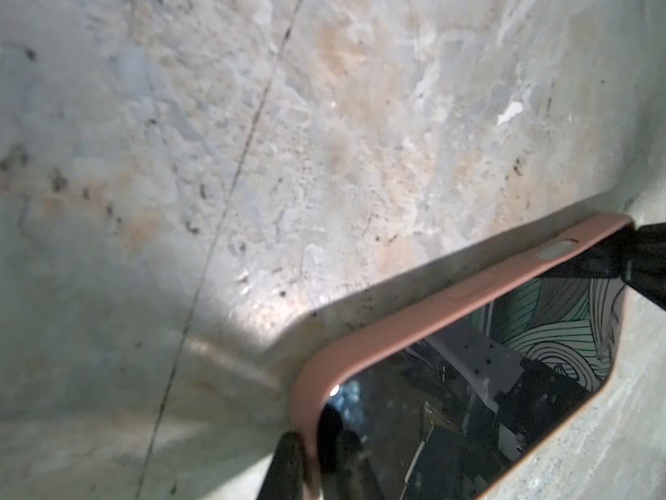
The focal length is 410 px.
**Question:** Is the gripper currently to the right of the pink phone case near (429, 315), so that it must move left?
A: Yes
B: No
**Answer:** B

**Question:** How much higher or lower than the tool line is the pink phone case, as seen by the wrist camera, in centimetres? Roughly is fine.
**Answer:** 2 cm up

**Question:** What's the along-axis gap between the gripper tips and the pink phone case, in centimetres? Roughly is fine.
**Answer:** 2 cm

